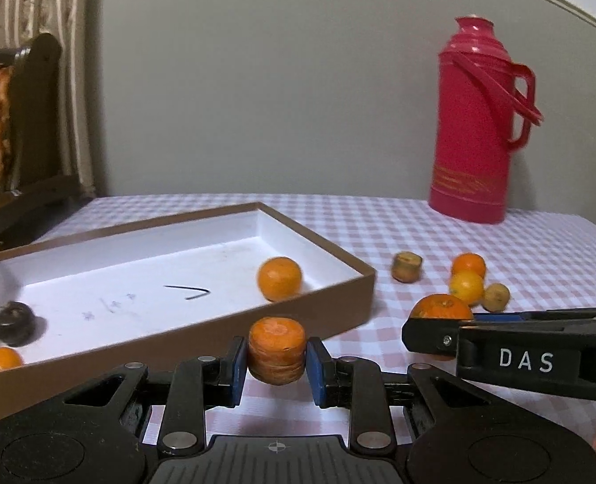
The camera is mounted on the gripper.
Weighing the surface at <322, 126> against the surface at <493, 168> for camera distance, the nearer is the surface at <493, 168>.
Between the surface at <441, 30> and the surface at <369, 321>, the one that lies farther from the camera is the surface at <441, 30>.
In camera coordinates, the surface at <158, 46> has a depth of 55 centimeters.
Relative to the camera, the surface at <164, 136> sits at a depth of 62 centimeters.
As the crow flies, the surface at <322, 126> to the surface at <158, 46> is 38 centimeters.
The camera depth at the surface at <123, 72> is 57 centimeters.
